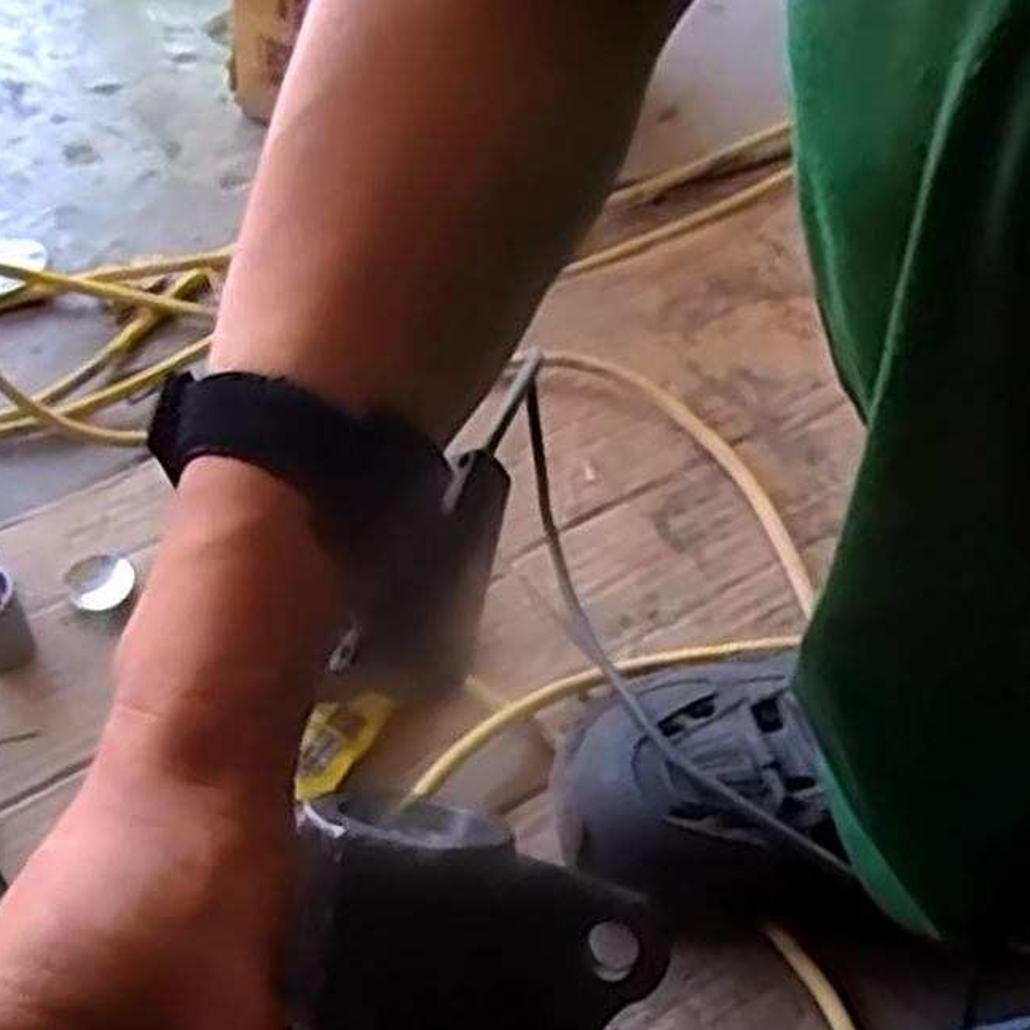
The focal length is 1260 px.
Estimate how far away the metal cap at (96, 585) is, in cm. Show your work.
Opposite edges: (63, 584), (139, 584)
True span ~ 3.3 cm
Apparent span = 139 - 63 = 76 px
Distance from the camera = focal length * true span / apparent span = 1260 * 3.3 / 76 = 54.7 cm
